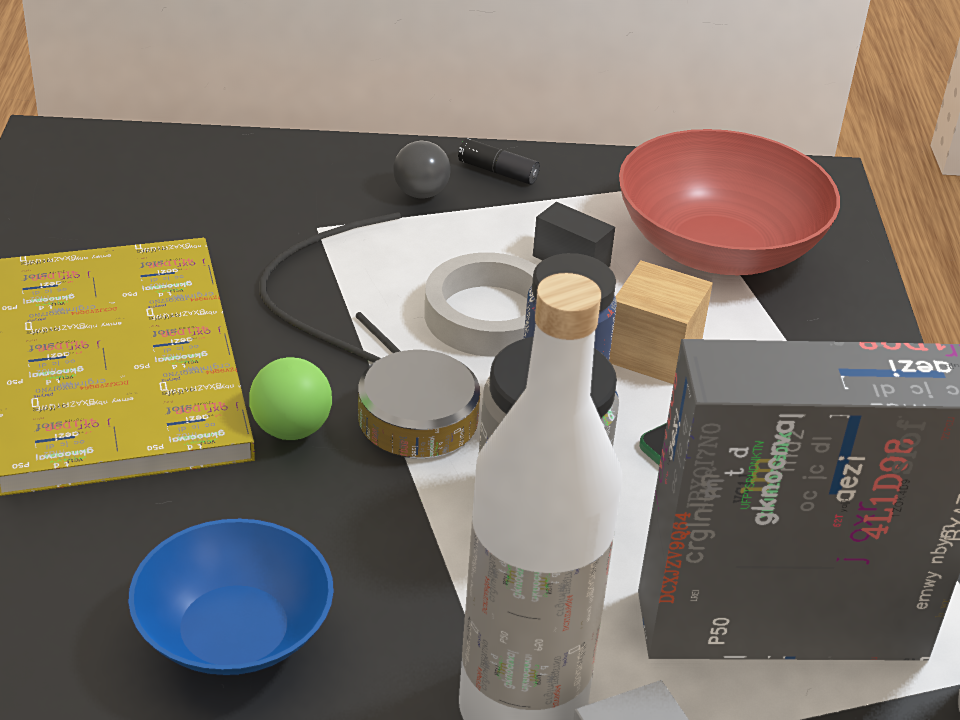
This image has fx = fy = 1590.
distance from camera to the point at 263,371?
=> In camera coordinates, the point at 263,371 has a depth of 1082 millimeters.
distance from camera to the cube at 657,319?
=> In camera coordinates, the cube at 657,319 has a depth of 1147 millimeters.
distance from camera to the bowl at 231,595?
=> In camera coordinates, the bowl at 231,595 has a depth of 984 millimeters.
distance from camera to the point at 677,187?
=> In camera coordinates, the point at 677,187 has a depth of 1352 millimeters.
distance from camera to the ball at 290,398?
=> In camera coordinates, the ball at 290,398 has a depth of 1067 millimeters.
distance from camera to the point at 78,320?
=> In camera coordinates, the point at 78,320 has a depth of 1166 millimeters.
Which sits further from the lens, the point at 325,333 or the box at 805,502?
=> Between the point at 325,333 and the box at 805,502, the one that lies farther from the camera is the point at 325,333.
